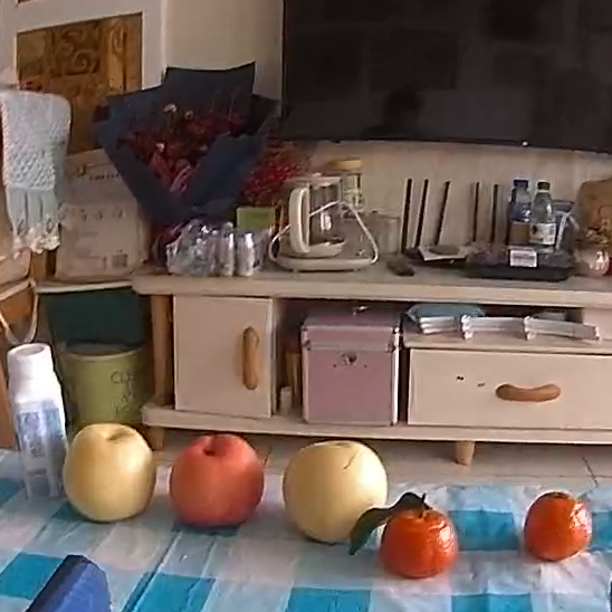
Is the yellowish fruit at x=334, y=483 narrow enough for the jaws at an opening of 0.11 m?
yes
What camera-frame translation would place the yellowish fruit at x=334, y=483 exactly where the white bottle at x=36, y=402 is (left/right, up/down, forward/back)?
left 0.255 m, then up 0.055 m, then forward 0.041 m
